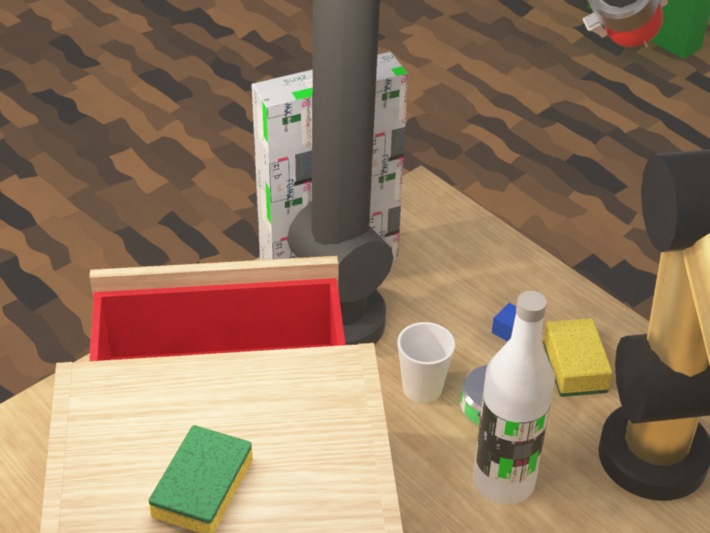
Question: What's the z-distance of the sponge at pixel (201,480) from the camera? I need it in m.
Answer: About 1.12 metres

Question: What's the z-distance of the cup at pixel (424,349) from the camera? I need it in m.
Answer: About 1.62 metres

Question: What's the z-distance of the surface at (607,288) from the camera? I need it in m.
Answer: About 2.88 metres

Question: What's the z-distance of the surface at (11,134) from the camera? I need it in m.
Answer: About 3.26 metres

